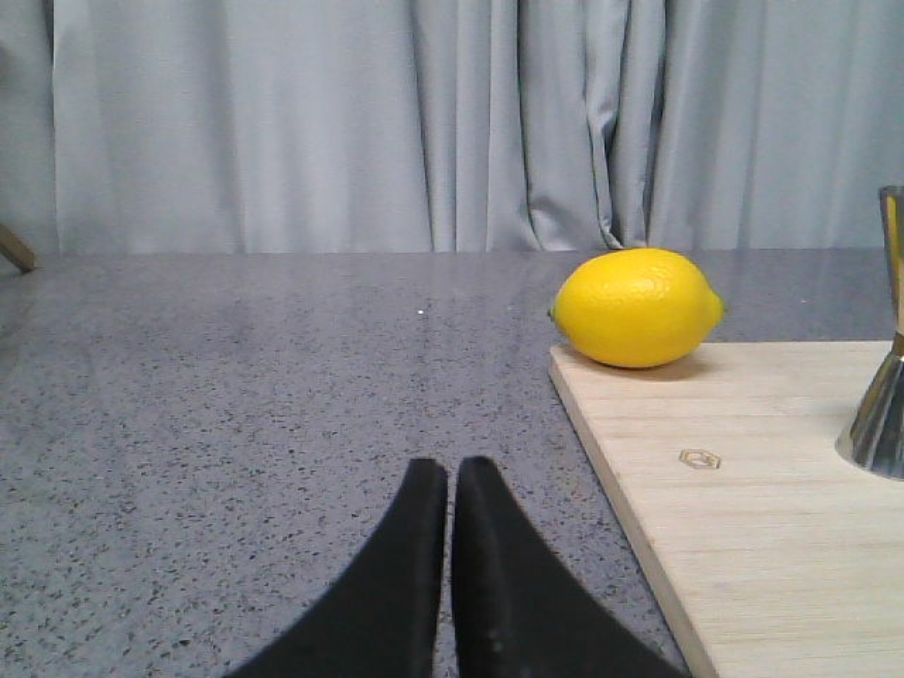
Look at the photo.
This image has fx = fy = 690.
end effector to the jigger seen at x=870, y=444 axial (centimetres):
15.8
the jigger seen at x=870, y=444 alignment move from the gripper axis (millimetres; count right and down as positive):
179, 85
